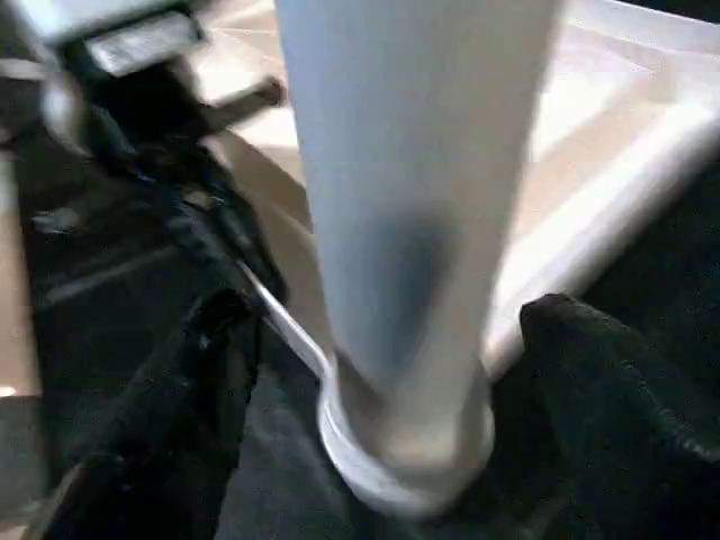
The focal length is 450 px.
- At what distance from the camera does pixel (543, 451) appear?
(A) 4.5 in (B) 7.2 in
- B
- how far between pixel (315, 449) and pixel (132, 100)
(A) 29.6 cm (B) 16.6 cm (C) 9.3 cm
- B
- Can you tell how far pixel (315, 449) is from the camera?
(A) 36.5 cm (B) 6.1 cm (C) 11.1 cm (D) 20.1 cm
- D
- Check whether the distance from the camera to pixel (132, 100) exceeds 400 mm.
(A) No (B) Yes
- A
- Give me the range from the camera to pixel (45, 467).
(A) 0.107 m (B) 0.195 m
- B
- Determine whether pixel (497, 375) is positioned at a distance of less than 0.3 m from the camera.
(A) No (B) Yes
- B
